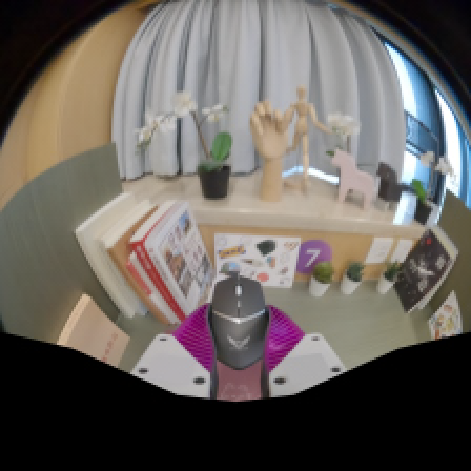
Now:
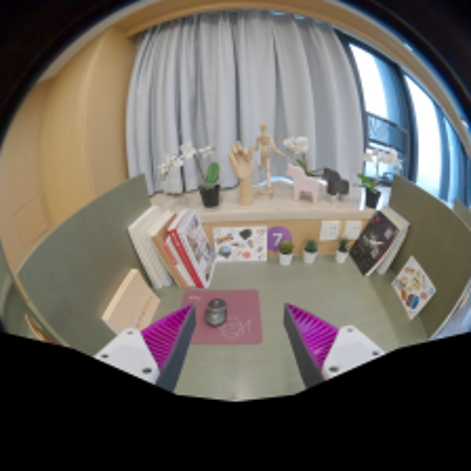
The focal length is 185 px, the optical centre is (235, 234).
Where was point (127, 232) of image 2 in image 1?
[74, 237]
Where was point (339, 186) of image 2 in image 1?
[393, 190]
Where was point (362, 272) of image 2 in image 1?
[405, 308]
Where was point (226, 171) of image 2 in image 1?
[240, 149]
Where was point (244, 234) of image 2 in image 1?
[265, 247]
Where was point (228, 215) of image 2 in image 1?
[240, 215]
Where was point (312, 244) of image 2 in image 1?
[357, 270]
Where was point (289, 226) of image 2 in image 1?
[331, 240]
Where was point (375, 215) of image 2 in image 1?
[426, 235]
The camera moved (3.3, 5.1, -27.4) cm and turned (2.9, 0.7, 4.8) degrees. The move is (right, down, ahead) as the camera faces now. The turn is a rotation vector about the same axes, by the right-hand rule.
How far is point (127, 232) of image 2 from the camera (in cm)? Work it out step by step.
In image 1: (74, 237)
Lens distortion: too large to triangulate
Depth by eye ≈ 51.8 cm
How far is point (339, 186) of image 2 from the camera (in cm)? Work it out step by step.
In image 1: (393, 190)
Lens distortion: too large to triangulate
Depth by eye ≈ 69.1 cm
